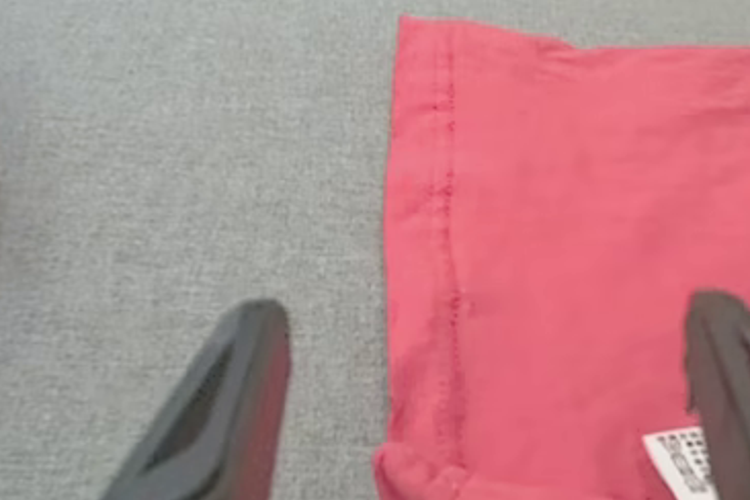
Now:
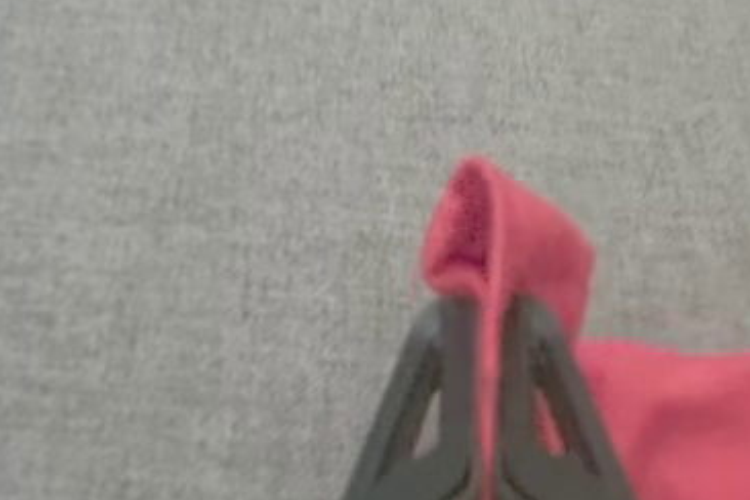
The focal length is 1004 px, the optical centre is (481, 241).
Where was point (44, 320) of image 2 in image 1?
[273, 125]
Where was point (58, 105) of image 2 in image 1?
[267, 67]
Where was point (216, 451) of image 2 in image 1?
[345, 157]
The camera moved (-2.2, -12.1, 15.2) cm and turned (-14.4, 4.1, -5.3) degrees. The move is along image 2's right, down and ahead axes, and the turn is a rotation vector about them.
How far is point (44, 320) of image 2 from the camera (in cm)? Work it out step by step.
Same point in image 1: (273, 125)
Lens distortion: small
Corrected for the turn = (273, 125) rotated by (14.4, -4.1, 5.3) degrees = (205, -173)
Parallax in y = -173 - 320 = -493 px
Pixels from centre = -173 - 241 = -414 px
Depth = (focal length · move down - pixels from centre · move ahead) / parallax = (1004 · (-12.1) - (-414) · 15.2) / (-493) = (-12148.4 - (-6292.8)) / (-493) = -5855.6 / (-493) = 11.9 cm
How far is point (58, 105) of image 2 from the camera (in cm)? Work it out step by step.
Same point in image 1: (267, 67)
Lens distortion: small
Corrected for the turn = (267, 67) rotated by (14.4, -4.1, 5.3) degrees = (200, -242)
Parallax in y = -242 - 105 = -347 px
Pixels from centre = -242 - 241 = -483 px
Depth = (focal length · move down - pixels from centre · move ahead) / parallax = (1004 · (-12.1) - (-483) · 15.2) / (-347) = (-12148.4 - (-7341.6)) / (-347) = -4806.8 / (-347) = 13.9 cm
